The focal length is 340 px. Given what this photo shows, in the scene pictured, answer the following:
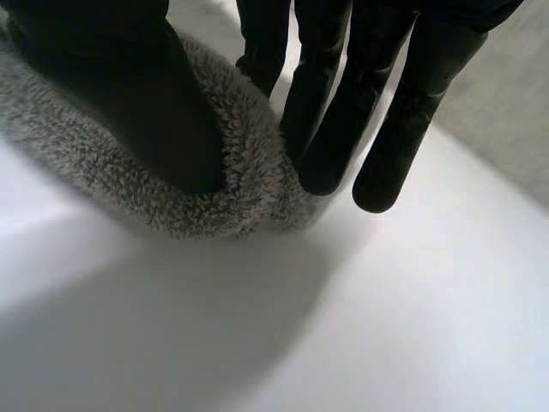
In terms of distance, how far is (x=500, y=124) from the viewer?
0.55m

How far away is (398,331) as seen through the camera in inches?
11.63

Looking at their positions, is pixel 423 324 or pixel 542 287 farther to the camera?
pixel 542 287

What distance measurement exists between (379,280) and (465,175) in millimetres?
296

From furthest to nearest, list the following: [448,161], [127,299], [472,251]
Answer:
[448,161], [472,251], [127,299]

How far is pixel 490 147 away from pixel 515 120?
5.3 cm

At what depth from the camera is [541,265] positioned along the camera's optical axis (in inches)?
17.46

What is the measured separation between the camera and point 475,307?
1.153ft

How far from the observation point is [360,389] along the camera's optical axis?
254 millimetres

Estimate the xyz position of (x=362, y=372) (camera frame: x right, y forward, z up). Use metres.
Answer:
(0.071, 0.262, -0.132)

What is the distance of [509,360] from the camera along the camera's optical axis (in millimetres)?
327

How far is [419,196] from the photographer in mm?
421

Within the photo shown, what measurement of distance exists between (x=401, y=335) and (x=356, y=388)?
6.9 cm

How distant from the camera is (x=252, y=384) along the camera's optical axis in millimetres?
227

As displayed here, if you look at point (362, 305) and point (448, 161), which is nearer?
point (362, 305)

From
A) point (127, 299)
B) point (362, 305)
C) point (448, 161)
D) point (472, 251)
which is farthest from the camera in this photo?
point (448, 161)

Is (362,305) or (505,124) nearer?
(362,305)

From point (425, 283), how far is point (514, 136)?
1.206ft

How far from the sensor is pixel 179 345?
0.22m

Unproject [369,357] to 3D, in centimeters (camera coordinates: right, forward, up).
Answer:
(7.9, 27.1, -12.4)

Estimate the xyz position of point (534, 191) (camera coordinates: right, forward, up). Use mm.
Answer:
(431, 547, 19)

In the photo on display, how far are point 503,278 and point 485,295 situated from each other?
0.05m

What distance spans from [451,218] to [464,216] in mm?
30
